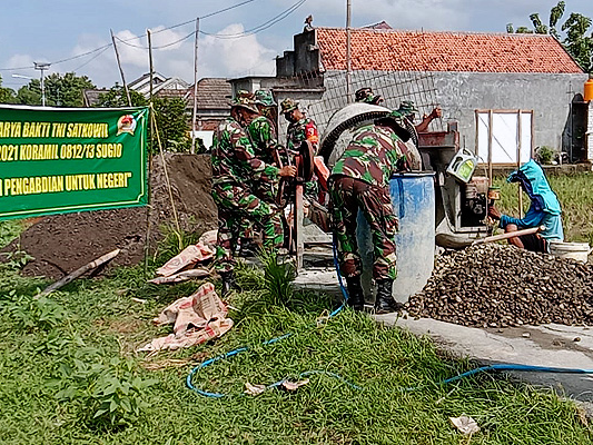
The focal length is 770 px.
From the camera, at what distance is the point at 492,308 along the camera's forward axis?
6116mm

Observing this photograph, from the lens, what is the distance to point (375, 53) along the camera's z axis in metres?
30.1

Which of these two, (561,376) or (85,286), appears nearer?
(561,376)

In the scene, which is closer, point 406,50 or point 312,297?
point 312,297

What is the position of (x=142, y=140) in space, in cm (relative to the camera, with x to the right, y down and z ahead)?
(-163, -87, 819)

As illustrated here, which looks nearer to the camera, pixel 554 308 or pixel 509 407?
pixel 509 407

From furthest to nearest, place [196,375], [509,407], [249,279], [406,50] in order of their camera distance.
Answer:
[406,50] > [249,279] > [196,375] > [509,407]

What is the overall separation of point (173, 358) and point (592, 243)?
22.0 feet

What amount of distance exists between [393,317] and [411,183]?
111 centimetres

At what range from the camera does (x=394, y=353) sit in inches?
203

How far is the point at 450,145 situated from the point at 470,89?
839 inches

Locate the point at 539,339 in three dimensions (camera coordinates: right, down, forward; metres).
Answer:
(1.75, 0.85, 5.53)

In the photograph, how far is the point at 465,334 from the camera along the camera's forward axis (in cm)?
567

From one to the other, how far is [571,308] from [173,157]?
9725 millimetres

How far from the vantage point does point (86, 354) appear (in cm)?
560

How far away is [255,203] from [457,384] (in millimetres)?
3348

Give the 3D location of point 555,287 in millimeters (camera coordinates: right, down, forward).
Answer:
(2155, 541, 6377)

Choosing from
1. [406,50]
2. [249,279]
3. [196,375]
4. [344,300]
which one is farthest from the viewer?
[406,50]

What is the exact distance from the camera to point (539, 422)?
13.0 ft

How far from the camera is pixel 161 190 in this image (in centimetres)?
1263

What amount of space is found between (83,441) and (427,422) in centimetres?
192

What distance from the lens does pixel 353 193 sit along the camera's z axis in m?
6.02

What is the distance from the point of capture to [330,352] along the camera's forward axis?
17.2 ft
